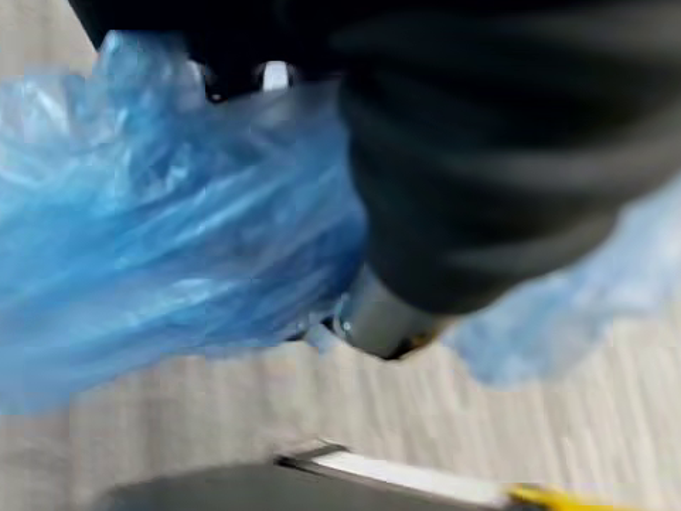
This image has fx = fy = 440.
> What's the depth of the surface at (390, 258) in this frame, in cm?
about 8.2 cm
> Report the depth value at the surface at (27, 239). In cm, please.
about 10.4 cm
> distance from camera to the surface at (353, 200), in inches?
about 3.8 in
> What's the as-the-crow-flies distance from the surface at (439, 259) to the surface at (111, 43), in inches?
about 3.2 in
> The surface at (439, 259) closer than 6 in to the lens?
yes
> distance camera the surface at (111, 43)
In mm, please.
about 91 mm
